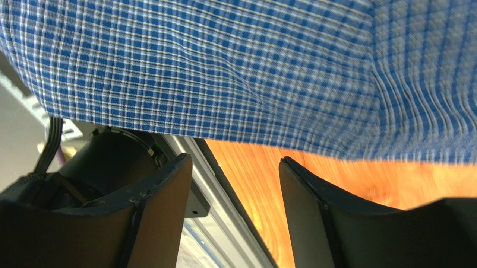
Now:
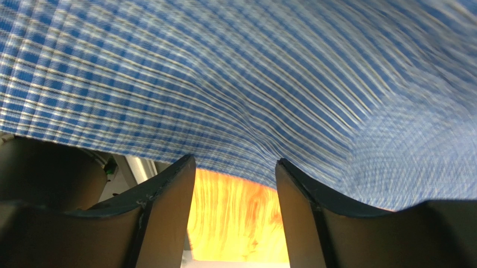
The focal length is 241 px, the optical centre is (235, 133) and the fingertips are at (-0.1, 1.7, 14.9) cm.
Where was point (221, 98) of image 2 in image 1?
[209, 60]
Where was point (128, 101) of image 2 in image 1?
[137, 78]
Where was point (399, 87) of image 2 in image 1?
out of view
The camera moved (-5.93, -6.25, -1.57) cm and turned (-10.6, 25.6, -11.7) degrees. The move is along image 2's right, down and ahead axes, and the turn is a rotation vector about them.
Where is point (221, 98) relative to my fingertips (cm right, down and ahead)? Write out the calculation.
In image 1: (209, 60)
Lens distortion: small
With the camera's turn undone = (209, 60) rotated by (10.6, -25.6, 11.7) degrees = (104, -27)
Disparity in y = -27 - 98 = -125 px
Pixels from centre = -27 - 133 = -160 px
Depth = (focal length * move down - pixels from centre * move ahead) / disparity = (241 * (-6.25) - (-160) * (-1.57)) / (-125) = (-1506.25 - 251.2) / (-125) = -1757.45 / (-125) = 14.1 cm
Right of the camera = (x - centre x) * depth / focal length = (221 - 235) * 14.1 / 241 = -0.8 cm
Down from the camera = (y - centre y) * depth / focal length = (98 - 133) * 14.1 / 241 = -2.0 cm
From the fingertips = (right, down, depth) - fingertips = (-0.8, -2.0, 14.1) - (-0.1, 1.7, 14.9) = (-0.7, -3.7, -0.8) cm
Would closing now pinch that exact spot? no
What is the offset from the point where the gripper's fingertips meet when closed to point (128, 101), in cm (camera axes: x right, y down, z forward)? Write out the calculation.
In image 1: (137, 78)
Lens distortion: small
With the camera's turn undone = (137, 78) rotated by (10.6, -25.6, 11.7) degrees = (-20, -47)
Disparity in x = -20 - 128 = -148 px
Pixels from centre = -20 - 235 = -255 px
Depth = (focal length * move right - pixels from centre * move ahead) / disparity = (241 * (-5.93) - (-255) * (-1.57)) / (-148) = (-1429.13 - 400.35) / (-148) = -1829.48 / (-148) = 12.4 cm
Right of the camera = (x - centre x) * depth / focal length = (128 - 235) * 12.4 / 241 = -5.5 cm
Down from the camera = (y - centre y) * depth / focal length = (101 - 133) * 12.4 / 241 = -1.6 cm
From the fingertips = (right, down, depth) - fingertips = (-5.5, -1.6, 12.4) - (-0.1, 1.7, 14.9) = (-5.4, -3.3, -2.5) cm
Would closing now pinch that exact spot? no
